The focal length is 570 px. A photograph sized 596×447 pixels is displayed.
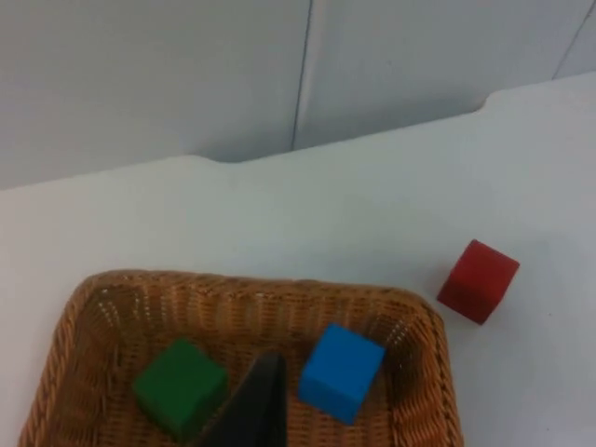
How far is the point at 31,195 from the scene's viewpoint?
1.899ft

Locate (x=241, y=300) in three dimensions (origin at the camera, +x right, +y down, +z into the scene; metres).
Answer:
(-0.049, 0.054, 0.465)

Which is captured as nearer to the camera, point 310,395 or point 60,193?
point 310,395

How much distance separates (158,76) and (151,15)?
0.213 feet

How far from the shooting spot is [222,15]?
20.60 inches

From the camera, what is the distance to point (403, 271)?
571mm

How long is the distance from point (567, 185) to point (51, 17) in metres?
0.572

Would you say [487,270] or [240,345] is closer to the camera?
[240,345]

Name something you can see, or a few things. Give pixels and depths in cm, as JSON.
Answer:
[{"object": "green cube", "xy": [179, 387], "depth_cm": 40.4}]

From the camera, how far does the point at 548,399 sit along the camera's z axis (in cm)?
50.1

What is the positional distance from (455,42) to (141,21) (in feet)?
1.226

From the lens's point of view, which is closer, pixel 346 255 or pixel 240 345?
pixel 240 345

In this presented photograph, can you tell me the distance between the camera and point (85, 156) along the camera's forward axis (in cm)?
58.5

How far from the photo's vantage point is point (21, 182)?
57.7 centimetres

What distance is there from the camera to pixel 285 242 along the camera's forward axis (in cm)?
57.7

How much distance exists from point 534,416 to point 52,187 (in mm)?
505

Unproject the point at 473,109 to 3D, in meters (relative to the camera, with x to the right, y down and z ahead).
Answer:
(0.239, -0.173, 0.800)

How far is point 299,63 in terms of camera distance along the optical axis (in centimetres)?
60.6
